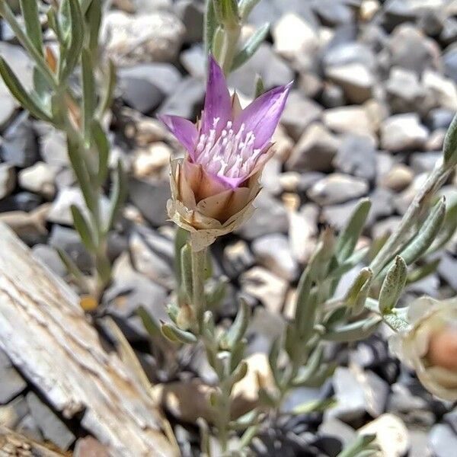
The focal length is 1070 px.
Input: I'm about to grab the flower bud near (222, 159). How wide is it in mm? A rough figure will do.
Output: Maybe 11 mm.
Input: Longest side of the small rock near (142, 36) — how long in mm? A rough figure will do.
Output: I'd say 15 mm.
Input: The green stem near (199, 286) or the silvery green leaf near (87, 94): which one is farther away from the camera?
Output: The silvery green leaf sits farther back.
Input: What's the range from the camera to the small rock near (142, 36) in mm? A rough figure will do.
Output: Its depth is about 195 mm.
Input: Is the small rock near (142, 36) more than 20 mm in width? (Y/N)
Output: N
